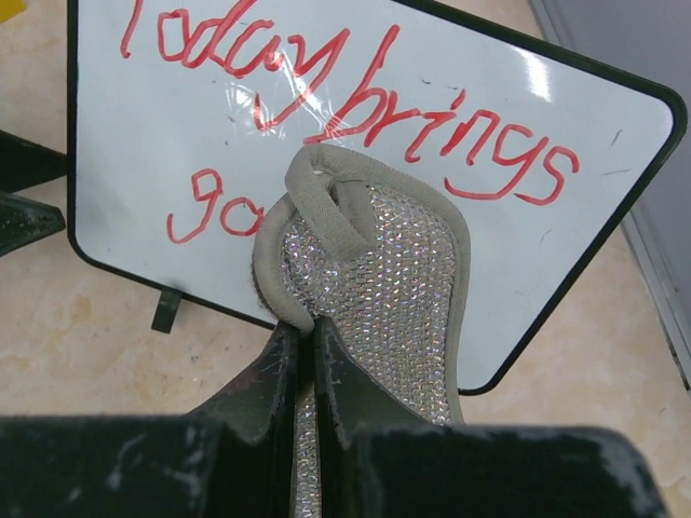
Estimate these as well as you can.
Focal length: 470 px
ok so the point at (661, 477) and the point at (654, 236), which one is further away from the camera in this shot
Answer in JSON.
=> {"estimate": "point at (654, 236)"}
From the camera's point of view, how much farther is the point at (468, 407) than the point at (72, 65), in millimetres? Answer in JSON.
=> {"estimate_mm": 110}
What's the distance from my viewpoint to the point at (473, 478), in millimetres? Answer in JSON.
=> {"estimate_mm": 31}
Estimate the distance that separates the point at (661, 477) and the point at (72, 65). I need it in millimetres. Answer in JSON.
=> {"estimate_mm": 481}
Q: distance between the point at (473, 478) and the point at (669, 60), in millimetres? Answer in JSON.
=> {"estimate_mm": 476}
